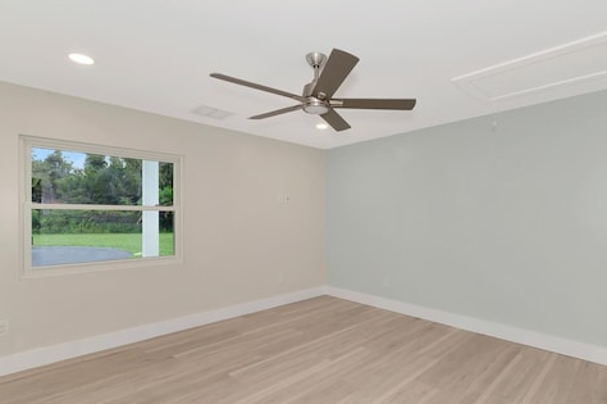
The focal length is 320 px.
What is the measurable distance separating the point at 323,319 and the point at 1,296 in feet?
10.3

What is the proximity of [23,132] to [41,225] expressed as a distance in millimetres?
861

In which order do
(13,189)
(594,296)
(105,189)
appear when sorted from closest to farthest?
(594,296)
(13,189)
(105,189)

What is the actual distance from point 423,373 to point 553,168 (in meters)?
2.42

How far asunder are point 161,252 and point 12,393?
1.68m

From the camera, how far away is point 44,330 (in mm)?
3267

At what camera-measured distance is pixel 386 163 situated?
463 cm

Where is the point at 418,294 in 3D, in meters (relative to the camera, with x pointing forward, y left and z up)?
(4.17, -1.58, -1.25)

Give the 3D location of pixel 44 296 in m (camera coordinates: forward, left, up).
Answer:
(3.29, 2.37, -0.89)

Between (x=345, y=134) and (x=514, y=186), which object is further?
(x=345, y=134)

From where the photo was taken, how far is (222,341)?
11.8ft

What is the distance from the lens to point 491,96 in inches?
118

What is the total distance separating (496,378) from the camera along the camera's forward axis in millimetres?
2521

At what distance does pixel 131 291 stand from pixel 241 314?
1388 millimetres

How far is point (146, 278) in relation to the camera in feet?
12.6

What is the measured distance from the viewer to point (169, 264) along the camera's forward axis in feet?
13.1

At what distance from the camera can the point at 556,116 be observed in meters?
2.99

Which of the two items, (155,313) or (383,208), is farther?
(383,208)

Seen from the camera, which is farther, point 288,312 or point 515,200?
point 288,312

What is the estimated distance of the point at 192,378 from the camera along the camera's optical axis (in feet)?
9.28

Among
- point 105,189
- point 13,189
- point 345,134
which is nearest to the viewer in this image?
point 13,189

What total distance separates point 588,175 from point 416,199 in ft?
6.17

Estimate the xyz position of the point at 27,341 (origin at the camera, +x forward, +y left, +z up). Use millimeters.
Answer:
(3190, 2435, -1257)
